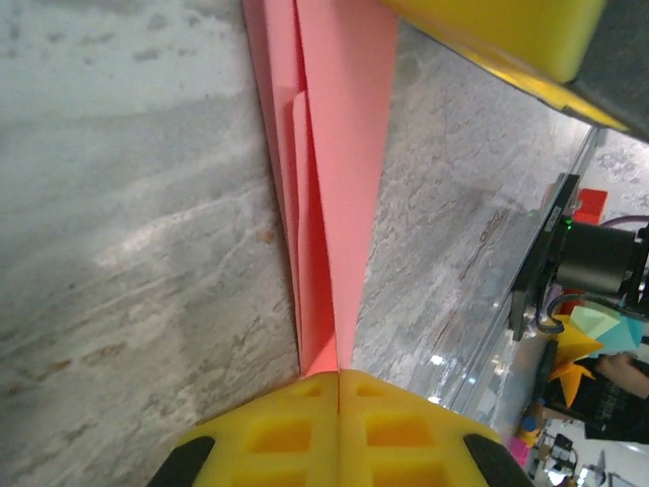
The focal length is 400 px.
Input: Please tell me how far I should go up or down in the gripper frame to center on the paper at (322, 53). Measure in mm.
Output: up: 72mm
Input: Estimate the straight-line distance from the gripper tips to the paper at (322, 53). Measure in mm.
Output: 72mm
